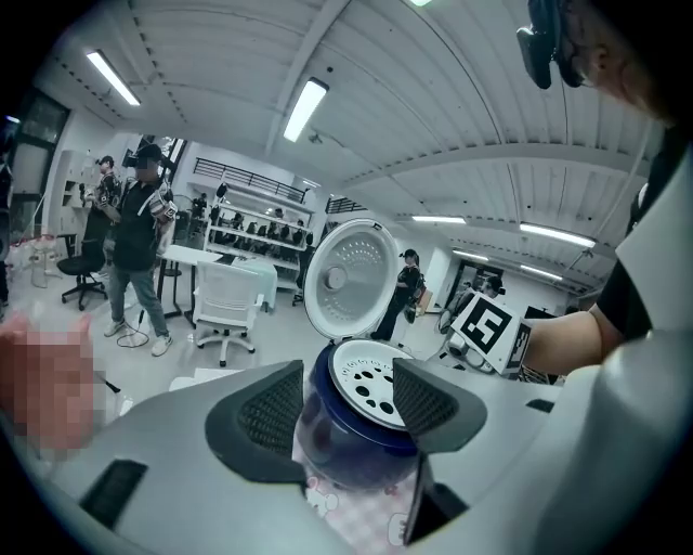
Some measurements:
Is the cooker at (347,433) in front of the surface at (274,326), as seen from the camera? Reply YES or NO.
YES
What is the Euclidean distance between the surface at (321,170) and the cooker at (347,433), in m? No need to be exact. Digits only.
4.22
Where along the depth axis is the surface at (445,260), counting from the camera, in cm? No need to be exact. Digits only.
460
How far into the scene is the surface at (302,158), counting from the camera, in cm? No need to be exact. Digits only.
295
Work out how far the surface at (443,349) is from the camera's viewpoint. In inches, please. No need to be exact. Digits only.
8
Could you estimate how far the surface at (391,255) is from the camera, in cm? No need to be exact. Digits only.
40
